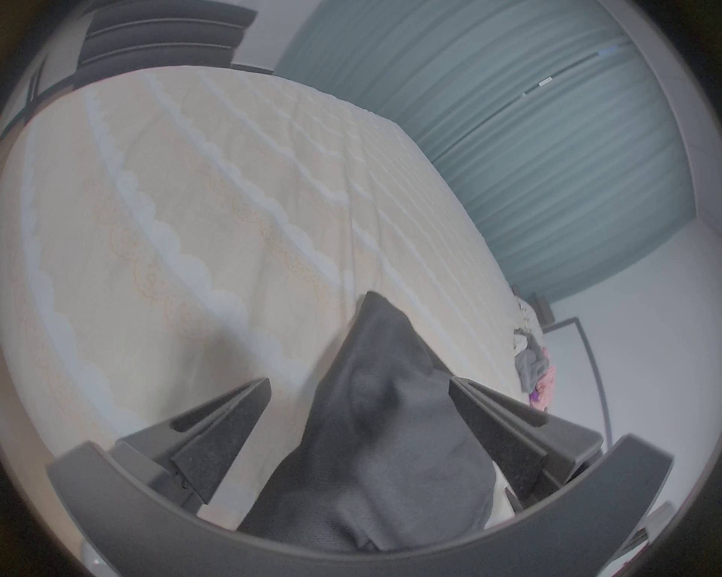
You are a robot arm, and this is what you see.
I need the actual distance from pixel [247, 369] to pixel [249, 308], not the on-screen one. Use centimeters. 3.2 centimeters.
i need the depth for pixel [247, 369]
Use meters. 0.085 meters.
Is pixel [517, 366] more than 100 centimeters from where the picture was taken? No.
